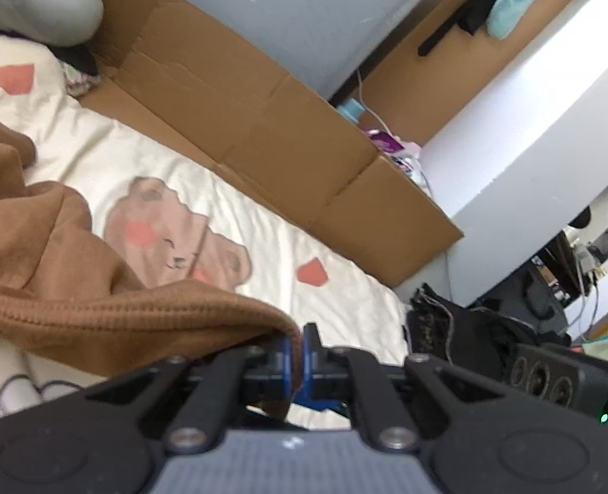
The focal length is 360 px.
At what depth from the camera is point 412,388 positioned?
82 millimetres

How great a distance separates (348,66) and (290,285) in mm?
405

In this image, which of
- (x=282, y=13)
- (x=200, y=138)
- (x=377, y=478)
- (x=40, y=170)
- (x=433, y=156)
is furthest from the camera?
(x=433, y=156)

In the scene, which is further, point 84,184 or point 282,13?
point 282,13

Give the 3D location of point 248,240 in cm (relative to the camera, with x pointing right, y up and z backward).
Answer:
(-8.3, 1.0, -52.7)

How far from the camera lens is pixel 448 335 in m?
0.54

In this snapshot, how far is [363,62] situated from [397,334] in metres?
0.52

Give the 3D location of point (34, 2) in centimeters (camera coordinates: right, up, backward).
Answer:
(-37.0, 33.7, -29.5)

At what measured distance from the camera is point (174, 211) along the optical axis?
0.45 m

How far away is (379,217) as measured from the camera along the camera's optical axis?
651mm

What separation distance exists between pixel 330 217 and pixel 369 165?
0.414 feet

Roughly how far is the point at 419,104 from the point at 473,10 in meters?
0.29

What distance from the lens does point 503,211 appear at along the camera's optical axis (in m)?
0.59

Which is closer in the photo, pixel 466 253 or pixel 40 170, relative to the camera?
pixel 40 170

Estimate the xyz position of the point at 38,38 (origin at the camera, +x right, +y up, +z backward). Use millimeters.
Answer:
(-385, 303, -344)

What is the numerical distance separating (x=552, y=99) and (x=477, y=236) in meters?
0.31

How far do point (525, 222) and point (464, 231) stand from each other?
13.0 centimetres

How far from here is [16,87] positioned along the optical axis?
30.8cm

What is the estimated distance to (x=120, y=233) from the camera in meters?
0.37

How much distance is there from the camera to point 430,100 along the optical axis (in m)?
0.79

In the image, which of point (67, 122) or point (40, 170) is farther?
point (67, 122)

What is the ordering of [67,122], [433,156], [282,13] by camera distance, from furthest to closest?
[433,156]
[282,13]
[67,122]

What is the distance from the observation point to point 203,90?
0.58 m
